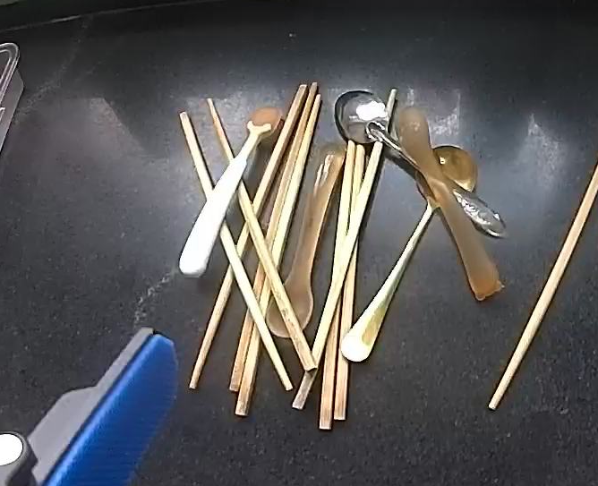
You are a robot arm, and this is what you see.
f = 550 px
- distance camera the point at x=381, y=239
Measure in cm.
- About 36.1 cm from the camera.
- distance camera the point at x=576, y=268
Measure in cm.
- About 32.2 cm from the camera.
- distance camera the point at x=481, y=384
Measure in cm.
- About 31.1 cm from the camera.
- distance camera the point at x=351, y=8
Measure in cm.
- About 44.7 cm from the camera.
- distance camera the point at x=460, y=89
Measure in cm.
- About 39.1 cm from the camera.
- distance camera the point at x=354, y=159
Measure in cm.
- About 38.4 cm from the camera.
